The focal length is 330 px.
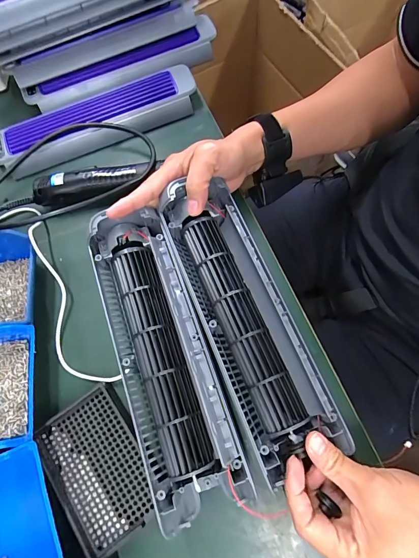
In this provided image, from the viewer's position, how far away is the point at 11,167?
45.2cm

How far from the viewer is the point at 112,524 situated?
1.026 feet

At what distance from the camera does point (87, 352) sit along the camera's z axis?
0.376 meters

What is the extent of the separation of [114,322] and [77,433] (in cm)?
12.1

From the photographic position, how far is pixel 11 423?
1.121ft

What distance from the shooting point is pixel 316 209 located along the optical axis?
0.565 m

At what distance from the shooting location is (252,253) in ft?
1.148

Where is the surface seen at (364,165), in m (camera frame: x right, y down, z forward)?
(0.262, -0.192, 0.554)

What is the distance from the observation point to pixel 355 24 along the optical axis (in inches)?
41.77

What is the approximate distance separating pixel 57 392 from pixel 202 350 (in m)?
0.174

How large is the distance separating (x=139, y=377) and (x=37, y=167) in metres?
0.339

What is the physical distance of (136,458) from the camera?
329 mm

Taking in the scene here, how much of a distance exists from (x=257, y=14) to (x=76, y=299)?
1.124 meters

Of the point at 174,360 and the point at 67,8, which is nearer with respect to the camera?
the point at 174,360

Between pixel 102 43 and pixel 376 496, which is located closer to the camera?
pixel 376 496

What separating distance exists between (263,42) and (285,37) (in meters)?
0.108

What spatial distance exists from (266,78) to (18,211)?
1263mm

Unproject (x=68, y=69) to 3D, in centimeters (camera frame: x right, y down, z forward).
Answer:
(-20.7, -30.9, 48.2)

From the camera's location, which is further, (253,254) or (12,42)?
(12,42)

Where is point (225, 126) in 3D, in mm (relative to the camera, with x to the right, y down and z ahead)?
(68, -668, 1431)

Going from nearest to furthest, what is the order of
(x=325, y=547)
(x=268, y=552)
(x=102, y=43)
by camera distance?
1. (x=325, y=547)
2. (x=268, y=552)
3. (x=102, y=43)

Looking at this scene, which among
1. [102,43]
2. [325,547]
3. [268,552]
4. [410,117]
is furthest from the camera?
[102,43]

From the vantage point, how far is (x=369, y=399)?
19.72 inches
